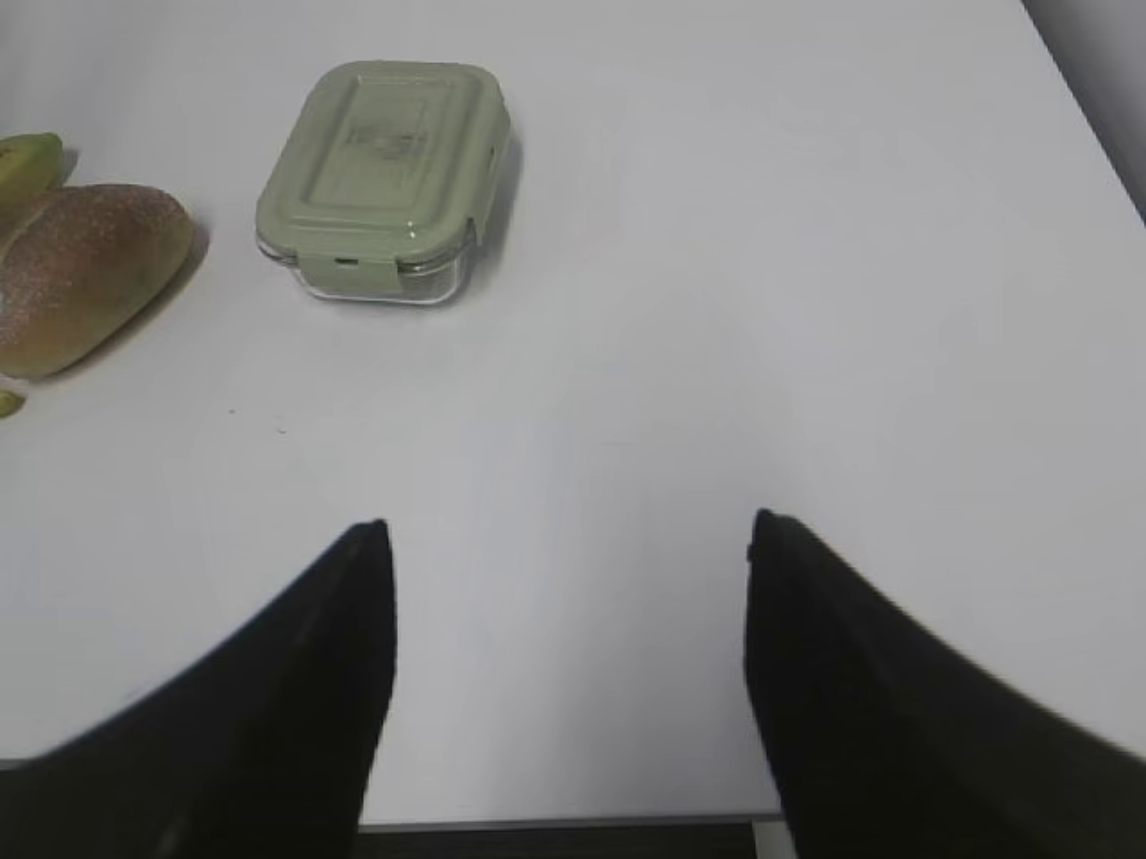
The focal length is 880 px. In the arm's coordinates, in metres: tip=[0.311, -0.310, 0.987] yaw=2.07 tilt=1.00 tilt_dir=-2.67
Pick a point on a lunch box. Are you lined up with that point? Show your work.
Lunch box: pixel (382, 181)
Going straight down, the gripper lands at: (534, 821)
Offset right in the image ≈ -0.074 m
Offset up in the image ≈ 0.269 m
Image right, in the arm's axes = (cos(yaw), sin(yaw)) = (cos(2.07), sin(2.07)) = (-0.479, 0.878)
Image up, in the arm's axes = (-sin(yaw), cos(yaw)) = (-0.878, -0.479)
Move = offset right · image right + offset up · image up = -0.074 · (-0.479, 0.878) + 0.269 · (-0.878, -0.479) = (-0.201, -0.194) m
New position = tip + move = (0.311, -0.310) + (-0.201, -0.194) = (0.110, -0.504) m
Distance to move = √((-0.201)² + (-0.194)²) = 0.279 m
Lined up (within 0.02 m)? 0.279 ≥ 0.02, so no
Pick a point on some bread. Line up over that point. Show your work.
Bread: pixel (81, 267)
Going straight down, the gripper lands at: (534, 821)
Offset right in the image ≈ -0.206 m
Offset up in the image ≈ 0.228 m
Image right, in the arm's axes = (cos(yaw), sin(yaw)) = (cos(2.07), sin(2.07)) = (-0.479, 0.878)
Image up, in the arm's axes = (-sin(yaw), cos(yaw)) = (-0.878, -0.479)
Move = offset right · image right + offset up · image up = -0.206 · (-0.479, 0.878) + 0.228 · (-0.878, -0.479) = (-0.102, -0.290) m
New position = tip + move = (0.311, -0.310) + (-0.102, -0.290) = (0.209, -0.600) m
Distance to move = √((-0.102)² + (-0.290)²) = 0.307 m
Lined up to begin with (within 0.02 m)? 0.307 ≥ 0.02, so no
